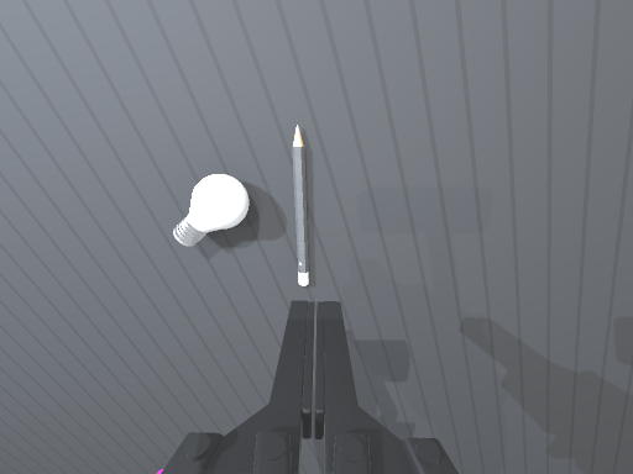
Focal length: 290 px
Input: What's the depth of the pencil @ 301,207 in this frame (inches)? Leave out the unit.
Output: 7.5
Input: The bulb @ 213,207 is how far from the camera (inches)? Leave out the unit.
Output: 6.5
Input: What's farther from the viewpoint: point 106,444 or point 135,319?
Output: point 106,444
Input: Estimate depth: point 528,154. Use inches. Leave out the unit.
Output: 6.9
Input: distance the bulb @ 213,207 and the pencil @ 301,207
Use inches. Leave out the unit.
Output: 2.2
